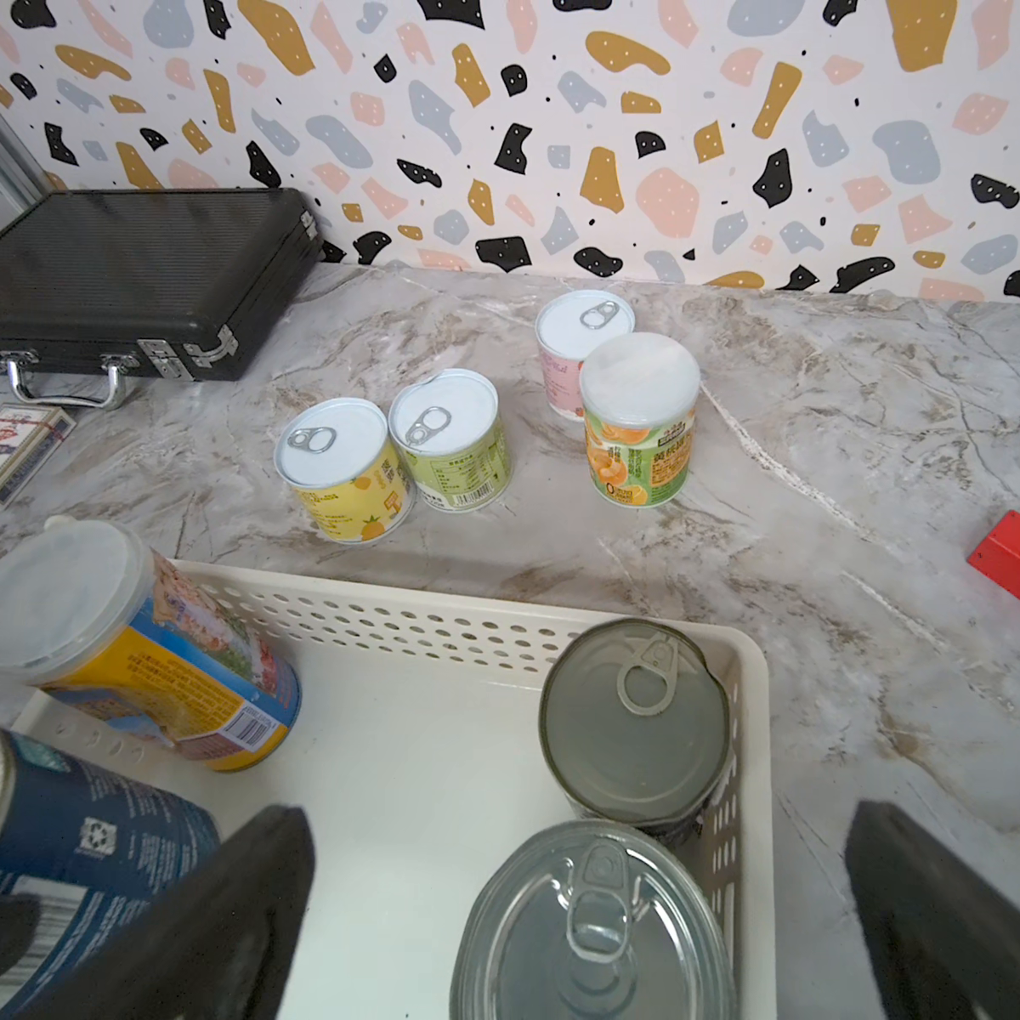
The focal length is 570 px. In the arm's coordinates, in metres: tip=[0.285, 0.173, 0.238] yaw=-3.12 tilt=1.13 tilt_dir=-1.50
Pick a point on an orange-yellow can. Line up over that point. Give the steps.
Orange-yellow can: at (131, 637)
Where the gripper would land: (623, 910)
Error right in the image ≈ -0.197 m
Error up in the image ≈ 0.084 m
Image right, in the arm's axes = (cos(yaw), sin(yaw)) = (cos(-3.12), sin(-3.12)) = (-1.000, -0.022)
Image up, in the arm's axes = (-sin(yaw), cos(yaw)) = (0.022, -1.000)
Move = error right × image right + error up × image up = -0.197 × (-1.000, -0.022) + 0.084 × (0.022, -1.000) = (0.199, -0.080) m
Target = tip + move = (0.285, 0.173) + (0.199, -0.080) = (0.484, 0.093) m
Length of the move = √(0.199² + (-0.080)²) = 0.214 m
Lined up to begin with (within 0.02 m)? 0.214 ≥ 0.02, so no
